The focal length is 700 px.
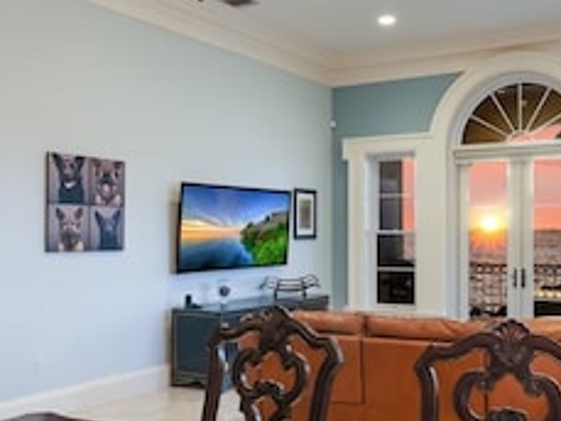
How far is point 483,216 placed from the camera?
716cm

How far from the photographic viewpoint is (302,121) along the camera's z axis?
7466 millimetres

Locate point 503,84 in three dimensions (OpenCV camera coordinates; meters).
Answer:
(2.28, -1.28, 6.97)

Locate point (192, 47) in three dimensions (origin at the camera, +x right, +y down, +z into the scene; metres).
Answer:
(-0.73, -1.39, 6.10)

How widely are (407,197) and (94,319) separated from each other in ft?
12.2

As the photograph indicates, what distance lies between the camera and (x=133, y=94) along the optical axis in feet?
18.1

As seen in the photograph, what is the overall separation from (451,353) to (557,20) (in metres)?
5.58

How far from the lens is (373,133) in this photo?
25.0 feet

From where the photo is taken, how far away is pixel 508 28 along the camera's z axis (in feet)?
21.6

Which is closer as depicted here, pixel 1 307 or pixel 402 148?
pixel 1 307

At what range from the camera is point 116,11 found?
17.7ft

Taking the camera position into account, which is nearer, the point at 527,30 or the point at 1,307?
the point at 1,307

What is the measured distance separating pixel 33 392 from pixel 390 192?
4330 millimetres

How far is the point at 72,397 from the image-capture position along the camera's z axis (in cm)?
500

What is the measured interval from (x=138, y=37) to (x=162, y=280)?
6.34 ft

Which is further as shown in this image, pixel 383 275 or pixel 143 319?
pixel 383 275

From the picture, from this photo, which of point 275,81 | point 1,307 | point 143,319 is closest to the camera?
point 1,307

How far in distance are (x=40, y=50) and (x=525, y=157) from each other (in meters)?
4.57

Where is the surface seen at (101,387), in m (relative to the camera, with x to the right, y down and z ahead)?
(-1.28, 1.29, 5.20)

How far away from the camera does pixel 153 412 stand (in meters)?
4.98

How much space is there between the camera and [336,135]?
25.8 feet

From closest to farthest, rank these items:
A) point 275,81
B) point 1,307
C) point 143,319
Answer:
point 1,307, point 143,319, point 275,81

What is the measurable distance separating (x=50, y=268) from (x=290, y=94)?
332 cm
